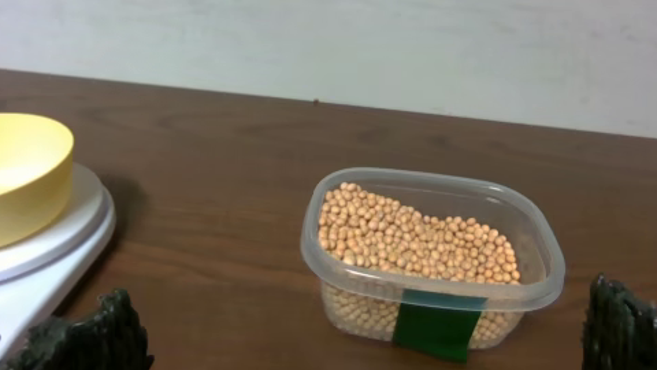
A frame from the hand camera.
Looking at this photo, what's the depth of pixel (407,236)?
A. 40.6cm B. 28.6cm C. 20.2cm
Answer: B.
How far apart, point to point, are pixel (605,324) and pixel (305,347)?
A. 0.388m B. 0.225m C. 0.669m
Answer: B.
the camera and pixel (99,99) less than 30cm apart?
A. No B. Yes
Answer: A.
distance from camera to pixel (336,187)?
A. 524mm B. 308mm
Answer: B.
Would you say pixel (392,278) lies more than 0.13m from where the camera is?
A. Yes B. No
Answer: A.
